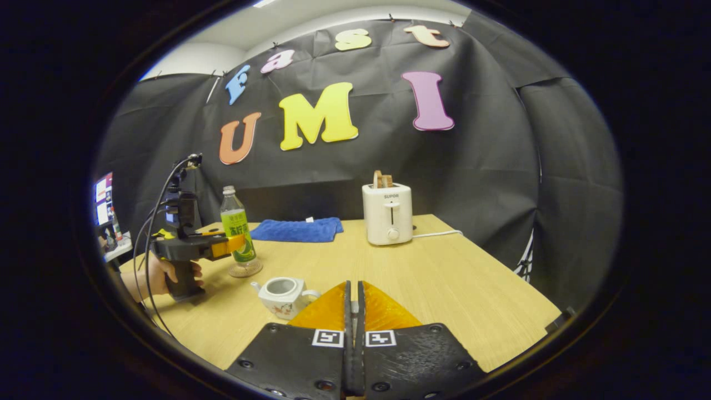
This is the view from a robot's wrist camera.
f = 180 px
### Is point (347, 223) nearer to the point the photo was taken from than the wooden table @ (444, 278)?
no

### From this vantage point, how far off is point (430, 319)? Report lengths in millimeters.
about 196 mm

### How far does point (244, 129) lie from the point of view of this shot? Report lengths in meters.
about 0.762 m

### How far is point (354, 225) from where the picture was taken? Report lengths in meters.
about 0.694 m

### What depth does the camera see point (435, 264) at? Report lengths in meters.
about 0.347 m

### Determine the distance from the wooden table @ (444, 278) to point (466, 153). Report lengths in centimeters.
about 55.0 cm

